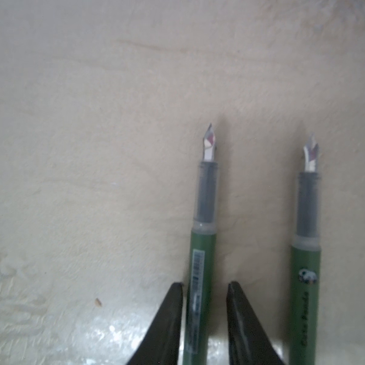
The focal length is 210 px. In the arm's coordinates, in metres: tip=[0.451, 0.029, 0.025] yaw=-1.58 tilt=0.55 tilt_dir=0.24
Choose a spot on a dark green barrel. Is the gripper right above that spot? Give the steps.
Dark green barrel: at (203, 253)
Going straight down, the gripper lands at: (203, 297)
Error right in the picture ~ 0.000 m
Error up in the picture ~ 0.020 m
Picture right, in the arm's axes = (cos(yaw), sin(yaw)) = (cos(-1.58), sin(-1.58)) = (-0.009, -1.000)
Picture up, in the arm's axes = (-sin(yaw), cos(yaw)) = (1.000, -0.009)
Move = error right * picture right + error up * picture up = 0.000 * (-0.009, -1.000) + 0.020 * (1.000, -0.009) = (0.020, 0.000) m
New position = tip + move = (0.451, 0.029) + (0.020, 0.000) = (0.471, 0.029) m
Length of the move = sqrt(0.020**2 + 0.000**2) = 0.02000 m
Lined up (within 0.02 m)? 0.02000 >= 0.02, so no
